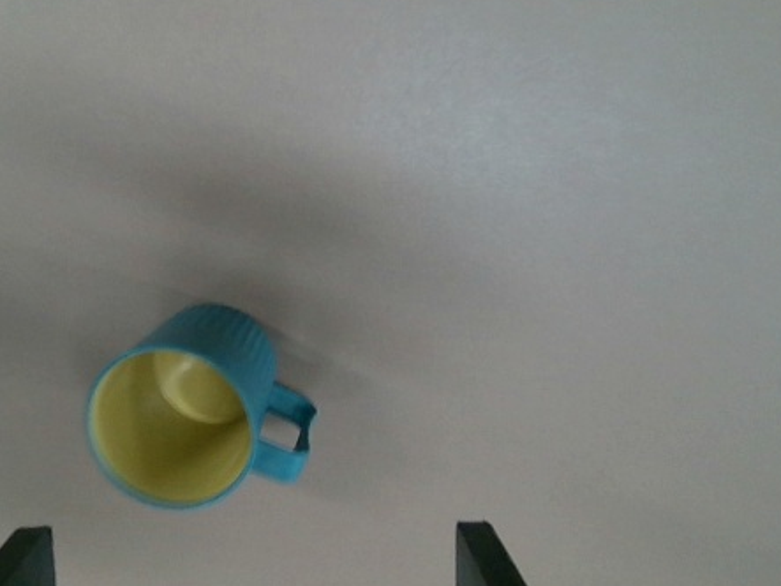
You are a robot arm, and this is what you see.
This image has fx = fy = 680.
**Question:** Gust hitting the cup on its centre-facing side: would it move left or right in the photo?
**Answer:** Left

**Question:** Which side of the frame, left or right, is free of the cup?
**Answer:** Right

